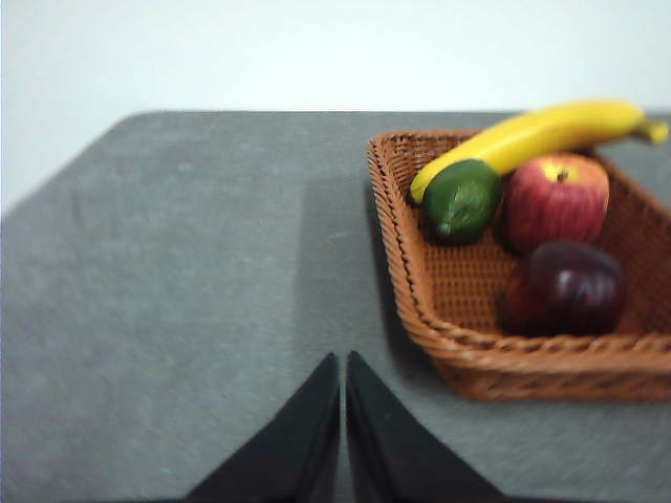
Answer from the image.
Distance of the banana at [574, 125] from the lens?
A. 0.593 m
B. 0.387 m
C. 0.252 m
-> B
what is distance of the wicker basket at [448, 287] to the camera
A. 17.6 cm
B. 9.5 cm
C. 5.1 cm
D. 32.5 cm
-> D
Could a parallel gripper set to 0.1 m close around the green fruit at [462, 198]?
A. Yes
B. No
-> A
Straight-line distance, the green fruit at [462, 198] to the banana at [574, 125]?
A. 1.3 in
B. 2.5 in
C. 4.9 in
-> C
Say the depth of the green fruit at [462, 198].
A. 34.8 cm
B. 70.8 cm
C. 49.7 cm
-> A
